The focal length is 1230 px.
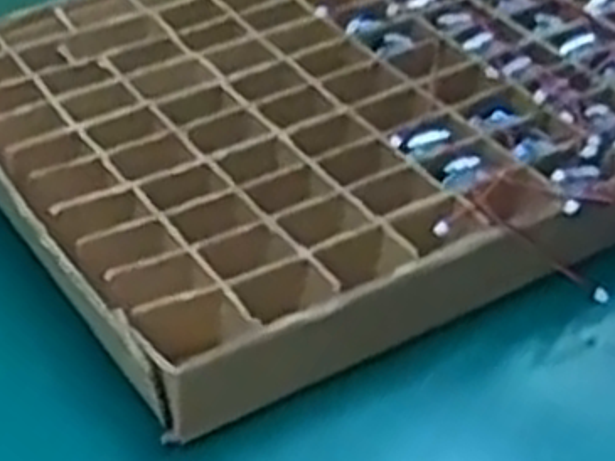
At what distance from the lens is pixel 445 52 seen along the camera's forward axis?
651mm

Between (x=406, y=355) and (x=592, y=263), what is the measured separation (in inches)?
3.64

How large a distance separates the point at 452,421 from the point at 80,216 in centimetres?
18.8

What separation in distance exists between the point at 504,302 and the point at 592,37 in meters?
0.186

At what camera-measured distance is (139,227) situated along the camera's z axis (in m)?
0.540

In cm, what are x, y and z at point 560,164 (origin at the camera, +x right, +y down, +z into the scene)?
(11.6, -3.0, 58.2)

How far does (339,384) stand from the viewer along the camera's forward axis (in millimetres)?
529

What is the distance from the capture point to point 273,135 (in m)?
0.589

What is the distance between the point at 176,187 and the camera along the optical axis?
22.06 inches

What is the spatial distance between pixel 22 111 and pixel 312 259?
0.182 m

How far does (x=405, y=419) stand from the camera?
51.7 cm

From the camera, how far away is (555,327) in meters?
0.556

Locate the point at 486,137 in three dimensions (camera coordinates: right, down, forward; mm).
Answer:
(83, -43, 585)

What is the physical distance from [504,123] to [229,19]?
6.70 inches

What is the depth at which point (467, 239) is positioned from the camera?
0.528m

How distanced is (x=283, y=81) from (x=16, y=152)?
14.0 centimetres

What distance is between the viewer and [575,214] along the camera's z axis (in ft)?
1.808

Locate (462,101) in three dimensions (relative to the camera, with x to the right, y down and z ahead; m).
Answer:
(0.076, -0.063, 0.620)
